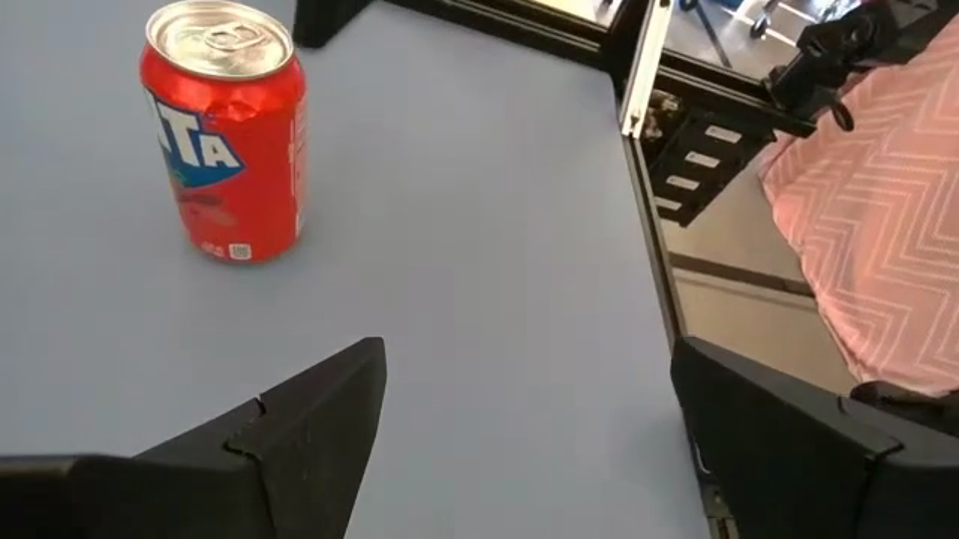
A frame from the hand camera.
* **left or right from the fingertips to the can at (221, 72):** Left.
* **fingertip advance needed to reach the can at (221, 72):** 4.4 inches.
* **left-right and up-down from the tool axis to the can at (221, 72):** Left 4.6 inches / up 2.6 inches.
